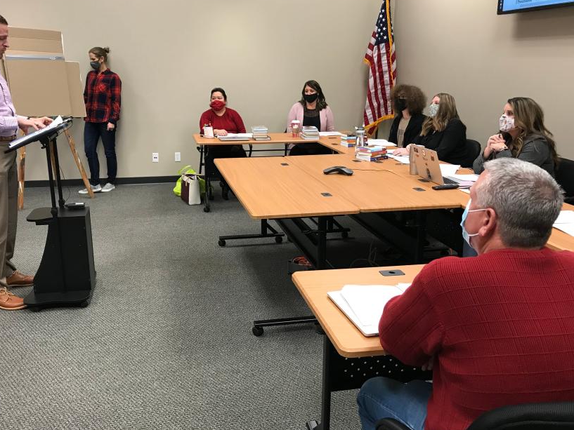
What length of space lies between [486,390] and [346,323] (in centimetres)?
50

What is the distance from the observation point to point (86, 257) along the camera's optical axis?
3157mm

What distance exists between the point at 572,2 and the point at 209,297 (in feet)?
10.9

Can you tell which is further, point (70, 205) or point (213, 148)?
point (213, 148)

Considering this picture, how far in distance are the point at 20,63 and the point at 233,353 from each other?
3852 mm

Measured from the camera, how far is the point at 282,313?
3.11 meters

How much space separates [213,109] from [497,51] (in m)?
2.93

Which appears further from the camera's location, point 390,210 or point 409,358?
point 390,210

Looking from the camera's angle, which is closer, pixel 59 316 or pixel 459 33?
pixel 59 316

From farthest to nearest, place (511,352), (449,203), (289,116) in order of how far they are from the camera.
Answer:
(289,116), (449,203), (511,352)

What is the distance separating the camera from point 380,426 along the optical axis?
4.36 feet

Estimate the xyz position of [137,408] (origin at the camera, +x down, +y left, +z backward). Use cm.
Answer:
(84, 65, -222)

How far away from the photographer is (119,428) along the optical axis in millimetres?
2085

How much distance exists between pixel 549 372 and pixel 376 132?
600 centimetres

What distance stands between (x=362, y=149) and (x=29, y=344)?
2.84 metres

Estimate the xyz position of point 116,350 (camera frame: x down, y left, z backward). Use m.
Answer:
(0.71, 0.89, -2.69)

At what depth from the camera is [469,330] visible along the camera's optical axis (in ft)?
3.64

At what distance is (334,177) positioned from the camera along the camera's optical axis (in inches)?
136

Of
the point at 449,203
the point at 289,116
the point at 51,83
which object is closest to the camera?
the point at 449,203

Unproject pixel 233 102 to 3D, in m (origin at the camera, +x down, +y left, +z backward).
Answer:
(-1.44, 0.68, -6.59)

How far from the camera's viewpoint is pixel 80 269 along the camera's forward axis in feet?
10.4

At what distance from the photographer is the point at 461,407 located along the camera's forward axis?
45.0 inches

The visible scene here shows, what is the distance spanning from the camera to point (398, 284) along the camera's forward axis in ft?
5.78
